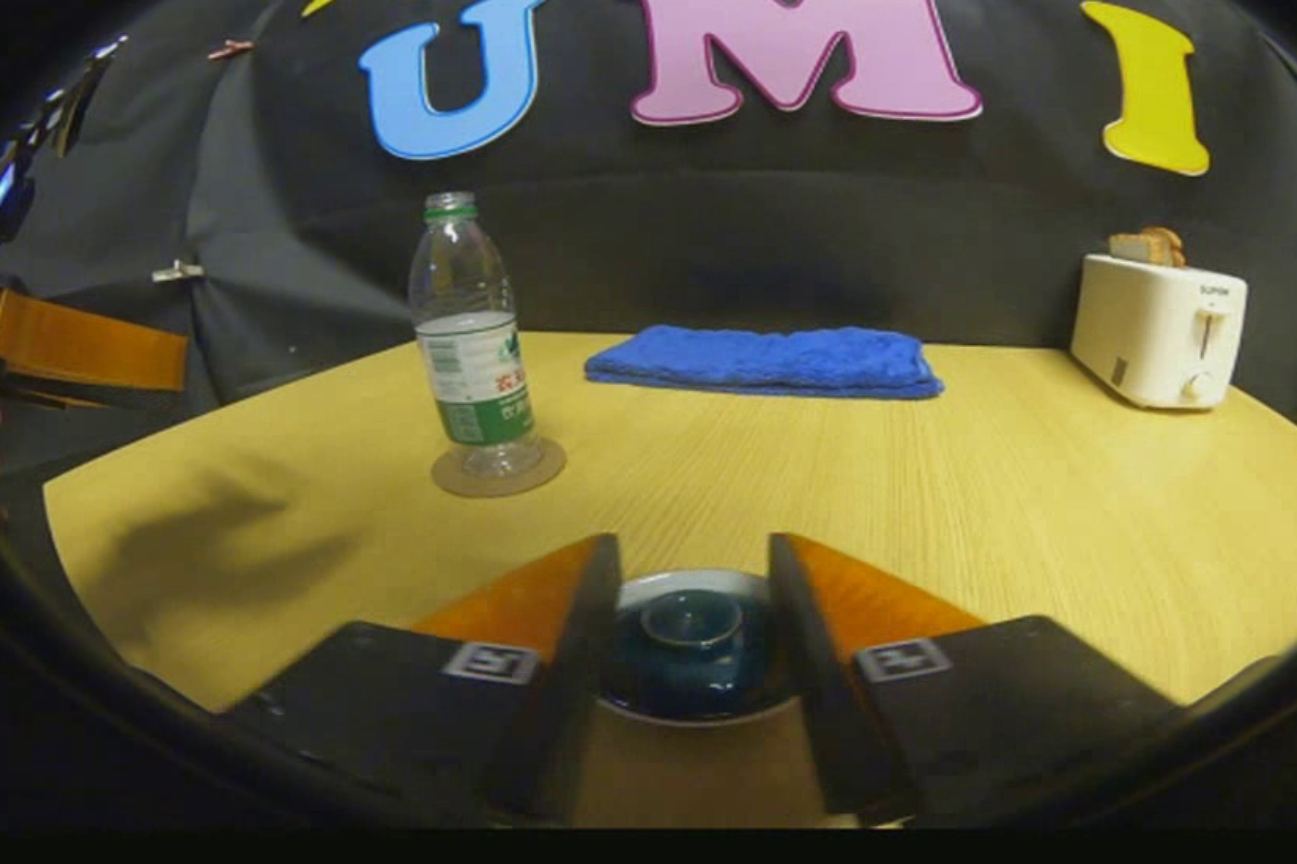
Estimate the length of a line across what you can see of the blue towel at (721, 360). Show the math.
Real size: about 36.0 cm
Edge pixels: (591, 359), (927, 364)
Size in the image = sqrt((927 - 591)^2 + (364 - 359)^2) = 336 px
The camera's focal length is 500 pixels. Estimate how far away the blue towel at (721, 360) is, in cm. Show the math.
Depth = focal length * real size / size in the image = 500 * 36.0 / 336 = 53.6 cm
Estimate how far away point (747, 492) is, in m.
0.30
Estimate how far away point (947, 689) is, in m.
0.06
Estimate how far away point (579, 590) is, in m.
0.10
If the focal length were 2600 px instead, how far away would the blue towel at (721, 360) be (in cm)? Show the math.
Depth = focal length * real size / size in the image = 2600 * 36.0 / 336 = 278.6 cm
